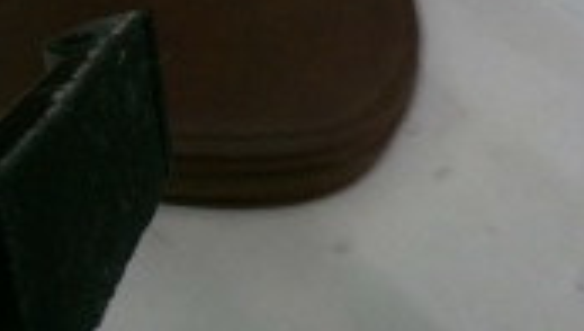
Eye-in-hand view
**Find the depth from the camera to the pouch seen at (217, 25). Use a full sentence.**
Measured from the camera, the pouch seen at (217, 25) is 17.2cm away.

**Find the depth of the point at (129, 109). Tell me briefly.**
Measured from the camera, the point at (129, 109) is 9.9cm away.

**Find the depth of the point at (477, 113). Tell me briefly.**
Measured from the camera, the point at (477, 113) is 19.4cm away.

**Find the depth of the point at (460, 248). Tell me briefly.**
Measured from the camera, the point at (460, 248) is 17.1cm away.

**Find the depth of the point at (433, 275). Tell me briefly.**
Measured from the camera, the point at (433, 275) is 16.8cm away.

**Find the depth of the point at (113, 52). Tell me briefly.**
Measured from the camera, the point at (113, 52) is 9.5cm away.

